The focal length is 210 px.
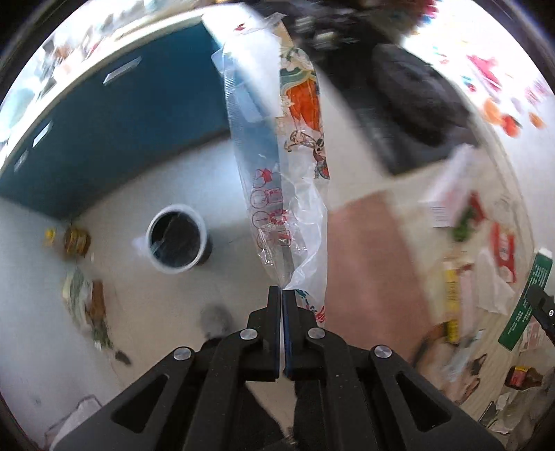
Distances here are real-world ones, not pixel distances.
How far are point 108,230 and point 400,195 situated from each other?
1.387 meters

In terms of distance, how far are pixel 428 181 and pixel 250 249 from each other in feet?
2.780

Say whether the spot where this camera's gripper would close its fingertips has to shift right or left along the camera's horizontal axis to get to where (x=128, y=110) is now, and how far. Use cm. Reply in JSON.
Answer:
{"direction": "left", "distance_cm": 57.0}

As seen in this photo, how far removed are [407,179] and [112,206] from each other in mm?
1414

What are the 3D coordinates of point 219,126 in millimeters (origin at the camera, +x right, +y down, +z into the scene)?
(-301, -549, 954)

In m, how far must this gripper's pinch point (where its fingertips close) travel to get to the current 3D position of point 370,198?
0.264

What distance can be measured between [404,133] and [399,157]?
2.79 inches

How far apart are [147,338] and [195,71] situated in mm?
1274

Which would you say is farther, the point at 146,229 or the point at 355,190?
the point at 146,229

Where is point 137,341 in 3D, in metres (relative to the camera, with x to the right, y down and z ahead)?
(-0.791, 0.600, 0.881)

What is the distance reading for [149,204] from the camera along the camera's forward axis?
3.342 ft

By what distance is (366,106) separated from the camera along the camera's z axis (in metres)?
0.358

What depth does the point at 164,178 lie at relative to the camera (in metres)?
1.051

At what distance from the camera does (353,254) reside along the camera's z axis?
0.310 meters

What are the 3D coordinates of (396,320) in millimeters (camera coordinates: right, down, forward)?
(200, 145, 297)

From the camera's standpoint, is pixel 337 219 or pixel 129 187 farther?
pixel 129 187

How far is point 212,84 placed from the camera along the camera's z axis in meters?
0.657

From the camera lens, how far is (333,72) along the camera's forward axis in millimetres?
369

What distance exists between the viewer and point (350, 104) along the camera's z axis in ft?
1.165

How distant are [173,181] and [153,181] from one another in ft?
0.453

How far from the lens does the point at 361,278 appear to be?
0.306 metres

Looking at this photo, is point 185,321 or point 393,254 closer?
point 393,254

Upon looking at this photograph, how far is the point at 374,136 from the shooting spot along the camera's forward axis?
0.346 meters

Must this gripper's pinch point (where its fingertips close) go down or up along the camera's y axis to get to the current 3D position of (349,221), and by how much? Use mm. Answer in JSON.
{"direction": "up", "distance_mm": 54}

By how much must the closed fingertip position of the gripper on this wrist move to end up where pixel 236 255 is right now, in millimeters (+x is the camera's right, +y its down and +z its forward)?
(-210, 68, 898)
